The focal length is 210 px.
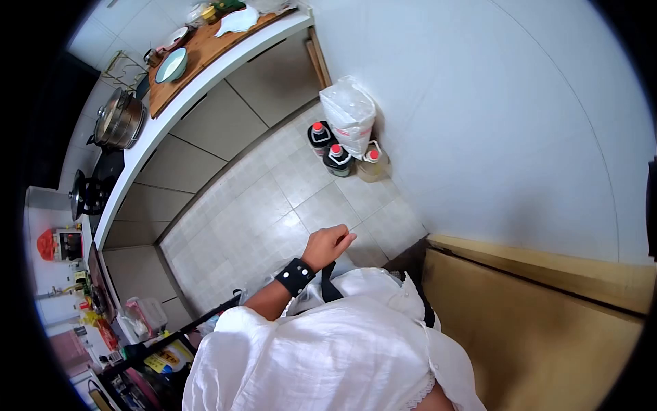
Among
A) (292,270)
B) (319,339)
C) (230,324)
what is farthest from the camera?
(292,270)

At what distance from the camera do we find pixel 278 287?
0.335 metres

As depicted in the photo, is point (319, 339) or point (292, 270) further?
point (292, 270)

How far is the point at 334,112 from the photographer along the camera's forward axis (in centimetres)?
78.4

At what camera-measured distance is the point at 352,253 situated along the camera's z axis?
4.281ft

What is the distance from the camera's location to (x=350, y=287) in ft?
1.113

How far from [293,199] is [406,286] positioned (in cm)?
108.1

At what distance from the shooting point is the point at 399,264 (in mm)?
1250

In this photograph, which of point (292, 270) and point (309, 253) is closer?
point (292, 270)

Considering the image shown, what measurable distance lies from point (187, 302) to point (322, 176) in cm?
153.0

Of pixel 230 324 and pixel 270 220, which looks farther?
pixel 270 220

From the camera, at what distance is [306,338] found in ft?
0.574

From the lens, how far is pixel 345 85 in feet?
2.480

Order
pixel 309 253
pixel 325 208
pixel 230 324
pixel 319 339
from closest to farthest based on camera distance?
pixel 319 339 < pixel 230 324 < pixel 309 253 < pixel 325 208

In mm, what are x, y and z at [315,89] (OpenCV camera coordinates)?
(-202, -843, 1294)

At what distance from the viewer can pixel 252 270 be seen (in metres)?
1.303

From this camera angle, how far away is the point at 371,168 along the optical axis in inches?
41.51

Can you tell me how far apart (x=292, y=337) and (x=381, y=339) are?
0.089 meters

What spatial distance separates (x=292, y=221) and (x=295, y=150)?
46.9 centimetres

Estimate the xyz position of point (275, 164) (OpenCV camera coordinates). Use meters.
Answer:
(-0.455, -0.298, 1.323)

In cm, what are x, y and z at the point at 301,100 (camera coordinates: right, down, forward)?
(-29.2, -75.6, 129.7)

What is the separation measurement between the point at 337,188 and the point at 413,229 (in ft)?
1.760

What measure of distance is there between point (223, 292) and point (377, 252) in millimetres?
1146
